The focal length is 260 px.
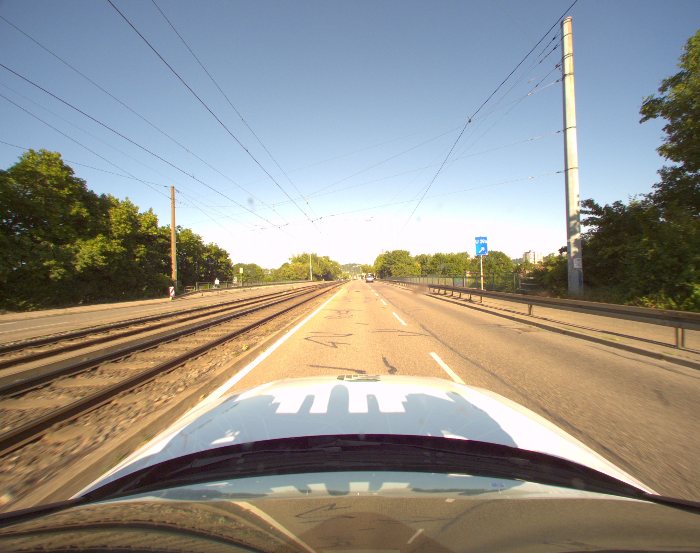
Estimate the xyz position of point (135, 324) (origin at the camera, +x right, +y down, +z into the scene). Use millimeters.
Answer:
(-7436, 1673, 8896)

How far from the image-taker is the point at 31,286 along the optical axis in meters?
16.2

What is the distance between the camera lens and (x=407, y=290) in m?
25.6

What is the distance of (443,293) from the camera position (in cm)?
1842

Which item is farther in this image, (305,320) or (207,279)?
(207,279)

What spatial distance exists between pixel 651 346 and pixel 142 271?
3149 centimetres

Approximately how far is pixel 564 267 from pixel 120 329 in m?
18.3

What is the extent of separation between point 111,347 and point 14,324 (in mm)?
12968

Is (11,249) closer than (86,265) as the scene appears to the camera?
Yes

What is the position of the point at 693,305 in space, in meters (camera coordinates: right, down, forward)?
(9.65, 0.86, 7.46)

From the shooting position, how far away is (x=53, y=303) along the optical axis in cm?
1707

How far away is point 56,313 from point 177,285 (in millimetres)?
15381

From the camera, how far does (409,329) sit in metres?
7.57

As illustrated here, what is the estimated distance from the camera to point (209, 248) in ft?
133

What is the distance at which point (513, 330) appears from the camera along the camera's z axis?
23.3 ft

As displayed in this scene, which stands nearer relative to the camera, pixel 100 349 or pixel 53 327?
pixel 100 349

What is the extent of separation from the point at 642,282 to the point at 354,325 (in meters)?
9.81

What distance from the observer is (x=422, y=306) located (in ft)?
41.7

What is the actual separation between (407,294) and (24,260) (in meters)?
25.3

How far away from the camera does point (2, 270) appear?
14553mm

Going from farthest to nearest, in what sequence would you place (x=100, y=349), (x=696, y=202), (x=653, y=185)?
(x=653, y=185) → (x=696, y=202) → (x=100, y=349)

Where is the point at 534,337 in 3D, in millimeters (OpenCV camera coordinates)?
(4273, 1460, 6235)

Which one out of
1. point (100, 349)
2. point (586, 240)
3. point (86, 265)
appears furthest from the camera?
point (86, 265)
